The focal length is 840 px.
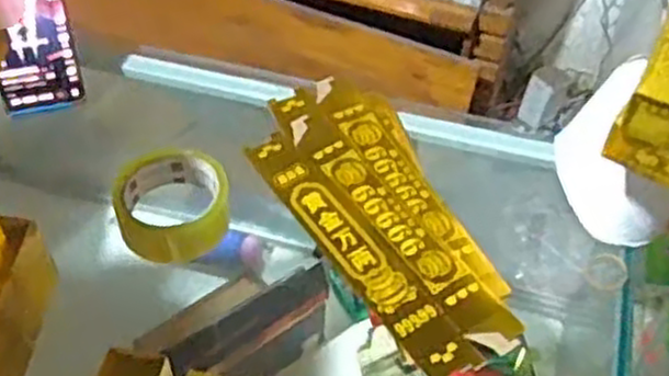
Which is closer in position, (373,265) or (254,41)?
(373,265)

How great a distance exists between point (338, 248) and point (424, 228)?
0.231 feet

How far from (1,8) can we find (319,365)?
0.47m

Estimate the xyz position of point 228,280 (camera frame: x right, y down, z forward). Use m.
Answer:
(-0.121, 0.105, 0.953)

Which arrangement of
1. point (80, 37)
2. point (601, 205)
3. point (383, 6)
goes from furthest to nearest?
1. point (80, 37)
2. point (383, 6)
3. point (601, 205)

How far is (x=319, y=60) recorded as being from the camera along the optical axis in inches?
66.62

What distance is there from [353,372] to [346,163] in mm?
262

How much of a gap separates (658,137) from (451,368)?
208mm

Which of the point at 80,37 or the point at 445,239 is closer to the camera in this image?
the point at 445,239

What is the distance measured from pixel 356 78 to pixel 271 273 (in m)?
0.79

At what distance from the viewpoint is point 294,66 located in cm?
171.9

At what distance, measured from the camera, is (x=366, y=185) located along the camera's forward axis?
691 millimetres

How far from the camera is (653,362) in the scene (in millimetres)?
863

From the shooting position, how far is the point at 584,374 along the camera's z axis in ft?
2.80

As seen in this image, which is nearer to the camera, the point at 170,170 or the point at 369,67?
the point at 170,170

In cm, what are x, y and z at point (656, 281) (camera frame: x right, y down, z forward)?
(35.5, 10.3, 93.4)

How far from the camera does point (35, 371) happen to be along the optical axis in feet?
2.95

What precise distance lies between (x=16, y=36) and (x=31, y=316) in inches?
10.20

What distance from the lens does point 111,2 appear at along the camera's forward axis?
5.764ft

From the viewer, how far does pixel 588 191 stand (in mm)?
706

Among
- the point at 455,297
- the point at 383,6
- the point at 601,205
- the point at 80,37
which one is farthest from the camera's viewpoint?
the point at 80,37

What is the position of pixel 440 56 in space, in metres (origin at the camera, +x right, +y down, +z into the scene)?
(0.203, -0.253, 1.617)

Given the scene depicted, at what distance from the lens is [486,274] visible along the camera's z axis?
0.64 metres
